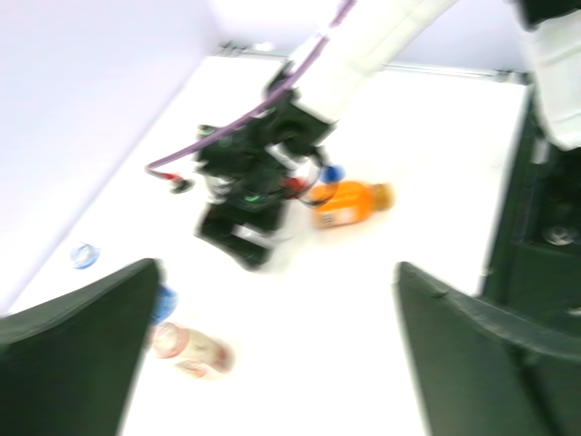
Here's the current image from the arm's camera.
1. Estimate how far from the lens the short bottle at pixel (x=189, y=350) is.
445 mm
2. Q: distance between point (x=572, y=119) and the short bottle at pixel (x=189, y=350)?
489 mm
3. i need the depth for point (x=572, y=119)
415 mm
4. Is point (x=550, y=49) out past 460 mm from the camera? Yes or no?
no
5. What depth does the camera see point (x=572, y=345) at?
72 mm
